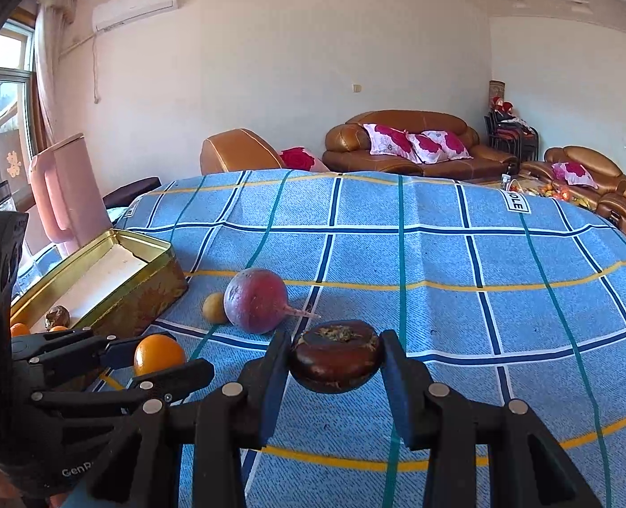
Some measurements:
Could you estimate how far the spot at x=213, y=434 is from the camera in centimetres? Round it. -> about 5 cm
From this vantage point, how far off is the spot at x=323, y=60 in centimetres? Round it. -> about 219 cm
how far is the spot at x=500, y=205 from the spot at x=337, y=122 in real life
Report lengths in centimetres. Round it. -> about 262 cm
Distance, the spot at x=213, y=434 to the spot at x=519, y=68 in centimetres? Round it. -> about 464 cm
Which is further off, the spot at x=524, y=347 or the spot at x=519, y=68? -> the spot at x=519, y=68
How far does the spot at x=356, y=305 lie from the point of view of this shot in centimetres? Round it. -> about 22 cm
